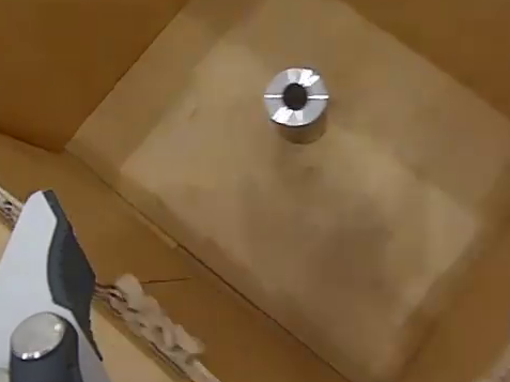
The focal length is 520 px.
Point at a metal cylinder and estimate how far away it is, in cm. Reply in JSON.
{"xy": [294, 97], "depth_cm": 33.6}
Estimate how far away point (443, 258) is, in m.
0.346
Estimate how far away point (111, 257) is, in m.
0.251
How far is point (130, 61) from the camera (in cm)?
38.3
